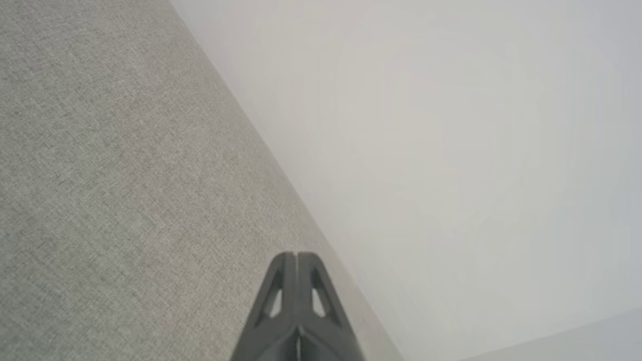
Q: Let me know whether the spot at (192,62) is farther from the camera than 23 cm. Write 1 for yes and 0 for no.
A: 1
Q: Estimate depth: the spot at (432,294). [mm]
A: About 746 mm from the camera.
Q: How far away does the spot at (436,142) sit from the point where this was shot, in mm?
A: 589 mm.
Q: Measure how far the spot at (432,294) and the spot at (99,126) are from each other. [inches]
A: Just about 26.2 in.
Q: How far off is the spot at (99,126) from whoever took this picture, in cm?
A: Its depth is about 22.2 cm.
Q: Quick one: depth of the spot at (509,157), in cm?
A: The camera is 58.2 cm from the spot at (509,157).
